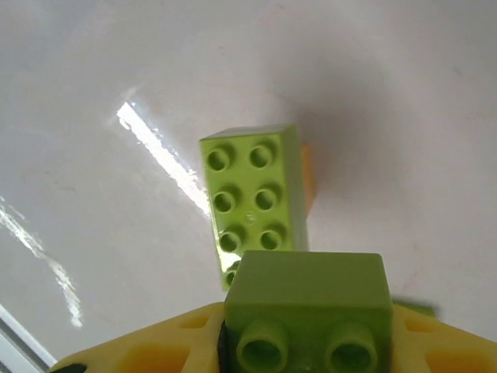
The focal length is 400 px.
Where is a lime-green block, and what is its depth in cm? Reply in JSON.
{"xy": [308, 316], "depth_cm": 7.6}
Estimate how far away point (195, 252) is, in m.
0.246
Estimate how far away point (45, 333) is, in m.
0.280
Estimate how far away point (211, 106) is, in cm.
22.2
